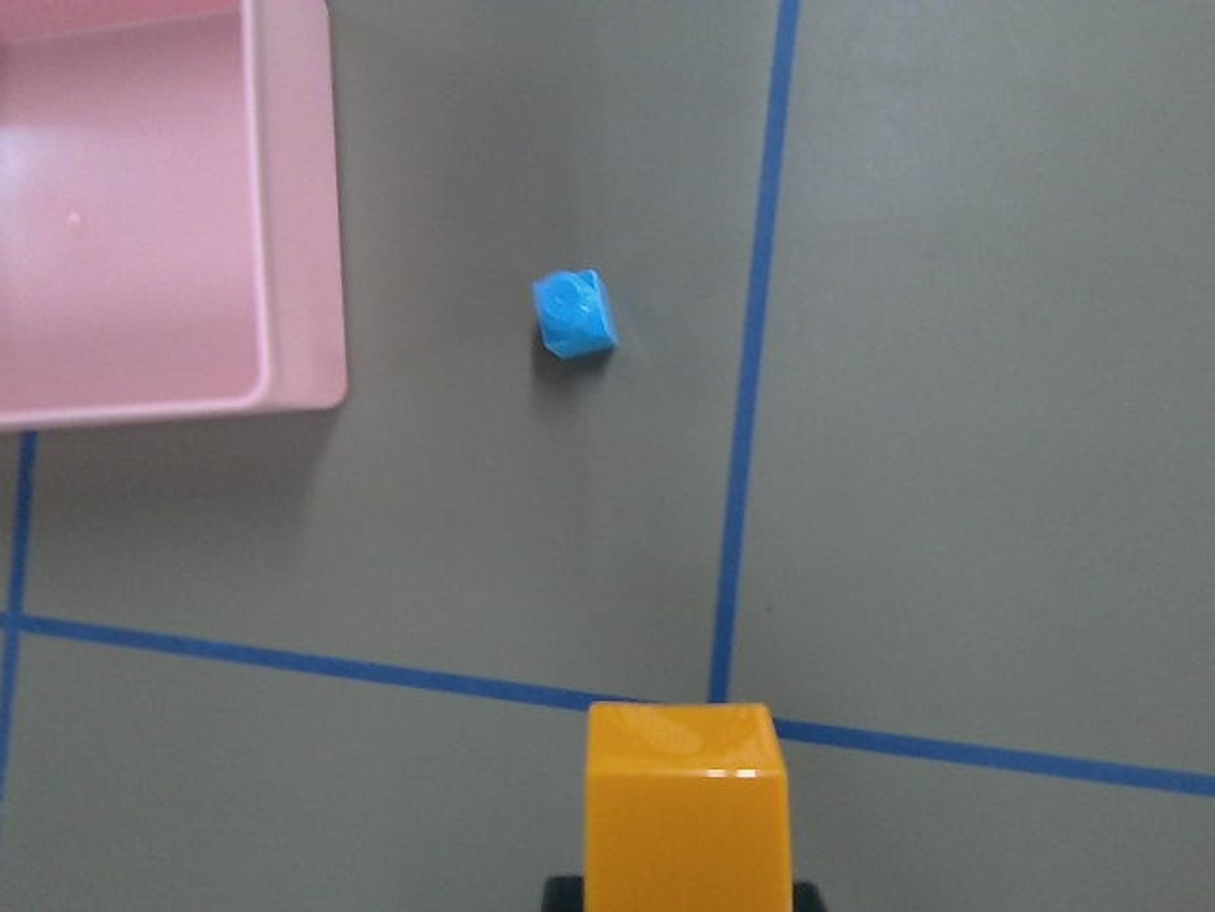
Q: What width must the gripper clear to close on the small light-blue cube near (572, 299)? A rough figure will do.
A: Approx. 33 mm
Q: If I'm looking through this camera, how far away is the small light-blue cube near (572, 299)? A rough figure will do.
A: Approx. 401 mm
